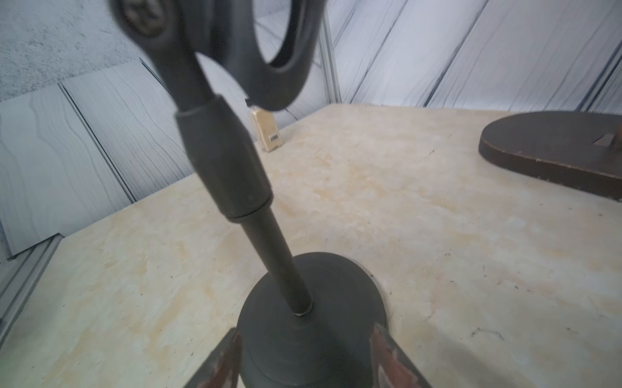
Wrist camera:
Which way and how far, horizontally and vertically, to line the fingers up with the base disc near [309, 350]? Right 0.001 meters, then down 0.050 meters.
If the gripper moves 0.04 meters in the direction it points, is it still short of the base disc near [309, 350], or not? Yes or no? No.
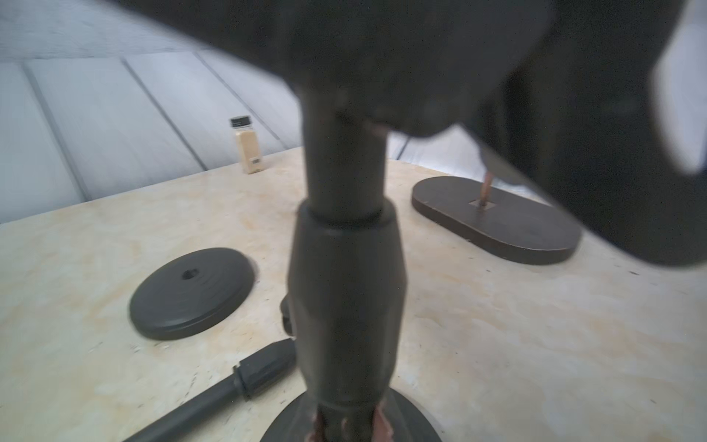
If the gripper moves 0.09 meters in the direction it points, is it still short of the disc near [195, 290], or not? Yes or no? Yes.
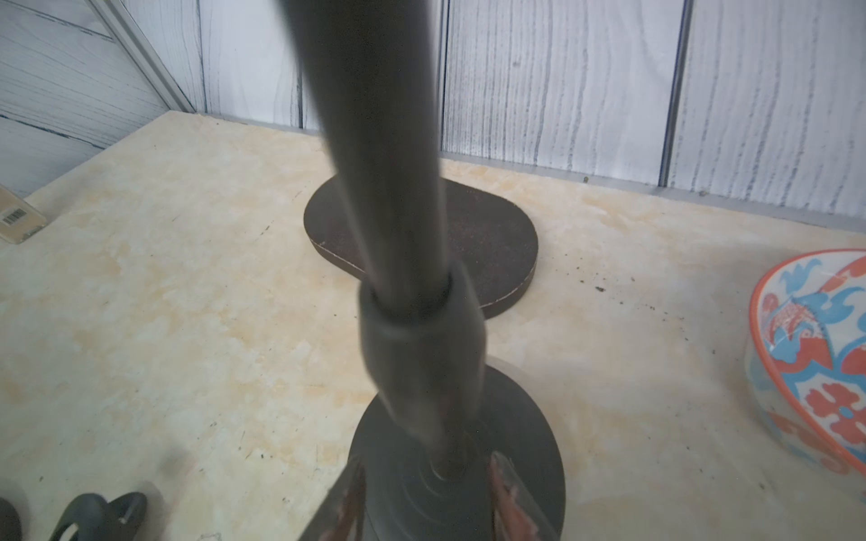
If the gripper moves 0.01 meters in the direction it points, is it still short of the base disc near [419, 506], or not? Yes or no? Yes.
